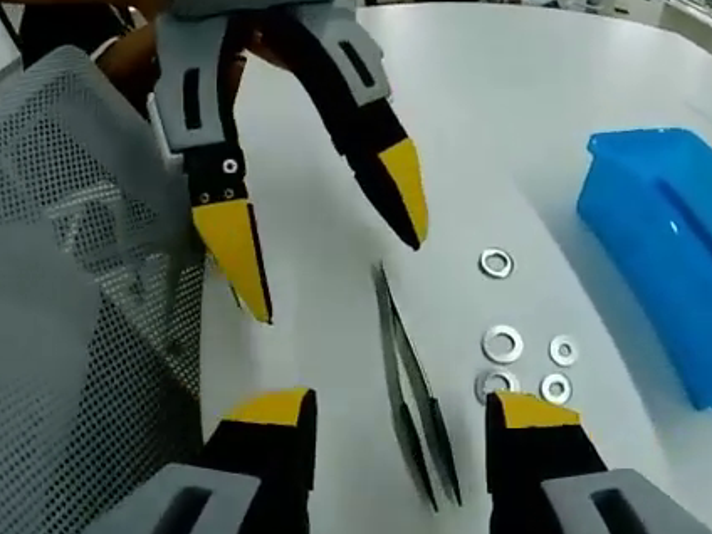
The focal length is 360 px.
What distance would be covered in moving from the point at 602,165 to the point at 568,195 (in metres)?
0.05

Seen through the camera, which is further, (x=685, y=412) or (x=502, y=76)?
(x=502, y=76)

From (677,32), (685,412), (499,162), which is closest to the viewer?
(685,412)

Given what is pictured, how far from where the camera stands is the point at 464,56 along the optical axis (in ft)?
1.15

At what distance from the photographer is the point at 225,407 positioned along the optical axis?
148 millimetres

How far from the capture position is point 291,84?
33.5cm

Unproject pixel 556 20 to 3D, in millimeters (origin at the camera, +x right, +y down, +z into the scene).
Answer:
(368, -466, 471)

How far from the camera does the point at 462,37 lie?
393mm

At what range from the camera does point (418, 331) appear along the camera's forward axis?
0.530 ft

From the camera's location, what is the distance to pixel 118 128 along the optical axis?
0.18 metres

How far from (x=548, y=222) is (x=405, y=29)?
1.317 feet

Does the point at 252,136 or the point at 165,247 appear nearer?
the point at 165,247

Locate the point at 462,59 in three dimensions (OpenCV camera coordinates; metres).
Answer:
(0.118, -0.239, 0.344)

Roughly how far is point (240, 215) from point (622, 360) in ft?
0.60

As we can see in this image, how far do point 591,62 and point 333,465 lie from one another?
0.53 metres

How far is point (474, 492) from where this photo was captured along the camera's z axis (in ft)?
0.38

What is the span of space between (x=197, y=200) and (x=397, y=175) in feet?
0.27

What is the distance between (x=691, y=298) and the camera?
0.352 feet

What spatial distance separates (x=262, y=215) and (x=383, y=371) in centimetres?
12.4

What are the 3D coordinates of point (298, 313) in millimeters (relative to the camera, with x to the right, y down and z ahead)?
(-29, 23, 174)

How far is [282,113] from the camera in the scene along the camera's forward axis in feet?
0.97

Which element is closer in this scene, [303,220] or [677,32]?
[303,220]

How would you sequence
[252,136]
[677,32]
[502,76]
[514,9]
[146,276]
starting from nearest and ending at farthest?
[146,276]
[252,136]
[502,76]
[514,9]
[677,32]
